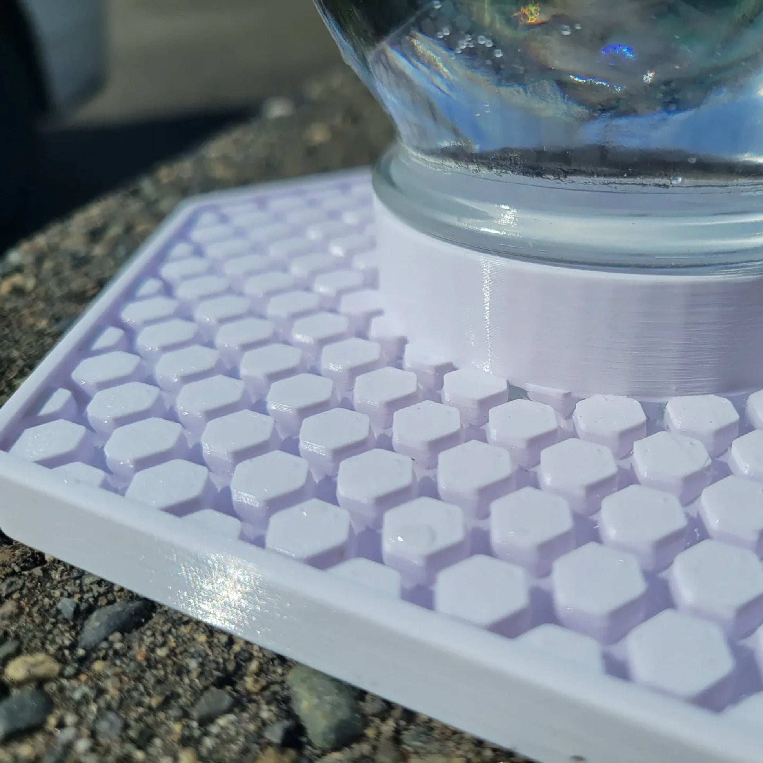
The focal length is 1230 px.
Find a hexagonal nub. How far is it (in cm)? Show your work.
Pixel: (682, 658)
Opposite edges: (630, 633), (733, 684)
Apparent size = √((733 - 630)² + (684 - 633)²) = 115 px
Physical size ≈ 1.0 cm
Depth = focal length · physical size / apparent size = 1230 · 1.0 / 115 = 10.7 cm
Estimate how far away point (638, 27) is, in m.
0.14
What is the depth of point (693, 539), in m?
0.12
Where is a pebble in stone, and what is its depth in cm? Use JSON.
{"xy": [324, 707], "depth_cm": 11.8}
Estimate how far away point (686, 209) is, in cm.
13.9
